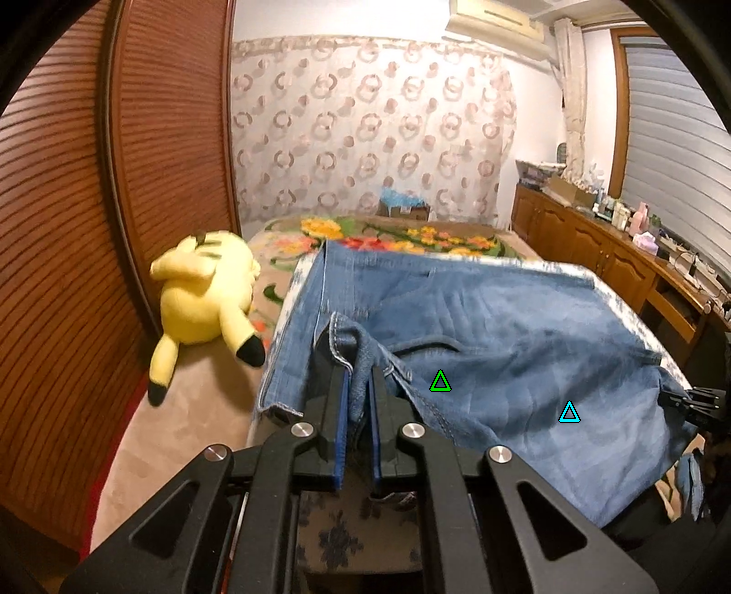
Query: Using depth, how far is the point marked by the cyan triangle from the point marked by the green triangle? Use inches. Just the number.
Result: 5.8
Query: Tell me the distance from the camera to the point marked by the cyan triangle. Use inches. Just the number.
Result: 8.1
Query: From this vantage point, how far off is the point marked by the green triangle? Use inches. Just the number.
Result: 8.9
